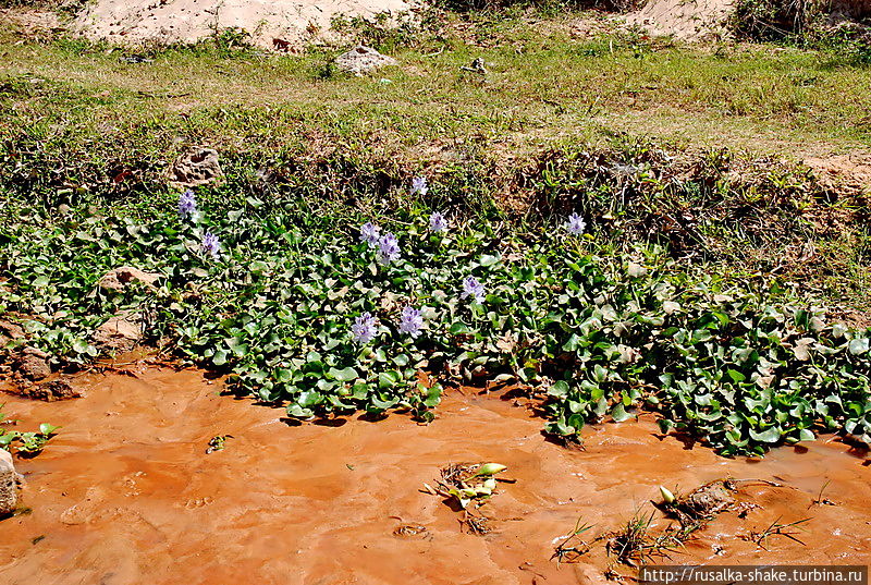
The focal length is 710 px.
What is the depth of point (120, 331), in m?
4.090
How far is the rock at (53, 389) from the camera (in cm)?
359.8
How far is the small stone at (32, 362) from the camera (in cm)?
373.8
